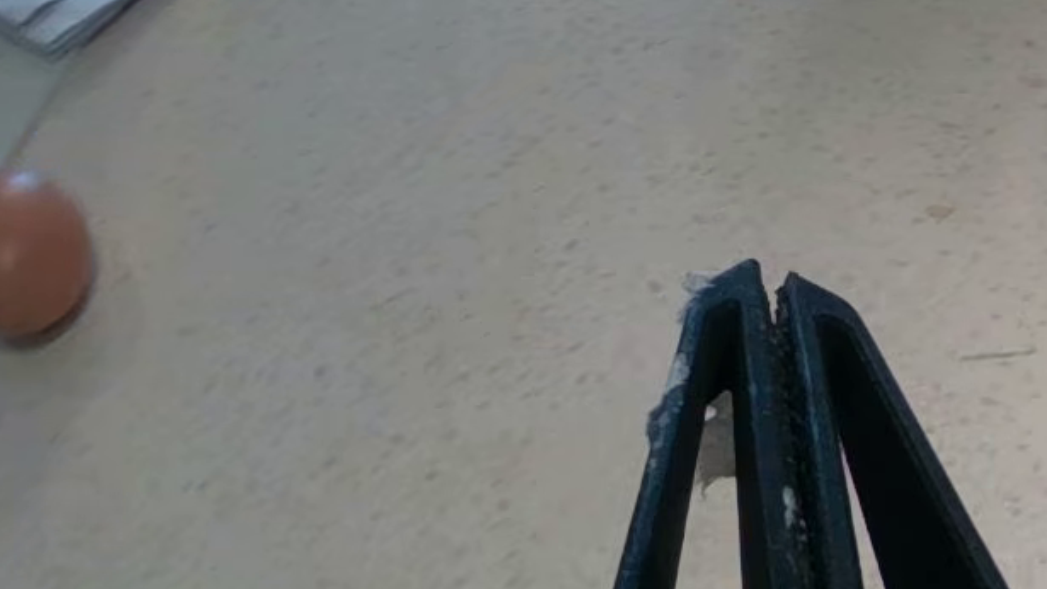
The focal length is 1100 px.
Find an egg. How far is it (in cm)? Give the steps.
Position in the image: (12, 225)
Edge pixels: (17, 171), (17, 339)
Apparent size = 339 - 171 = 168 px
Real size ~ 5.8 cm
Distance from the camera = focal length * real size / apparent size = 1100 * 5.8 / 168 = 38.0 cm
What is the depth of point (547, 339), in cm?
37.2
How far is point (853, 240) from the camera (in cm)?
38.8
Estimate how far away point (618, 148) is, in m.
0.412
